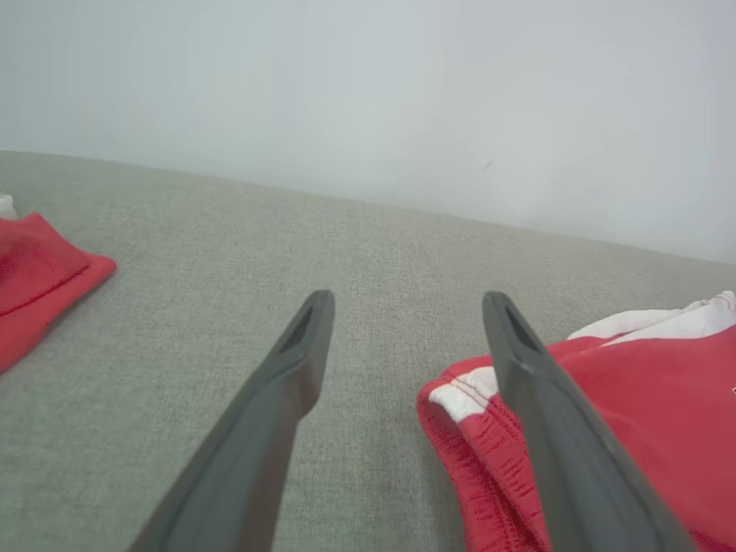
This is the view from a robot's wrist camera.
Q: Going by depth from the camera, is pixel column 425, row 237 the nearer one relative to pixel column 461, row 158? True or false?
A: true
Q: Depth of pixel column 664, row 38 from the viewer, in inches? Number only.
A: 16.2
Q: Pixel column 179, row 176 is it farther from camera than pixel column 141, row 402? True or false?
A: true
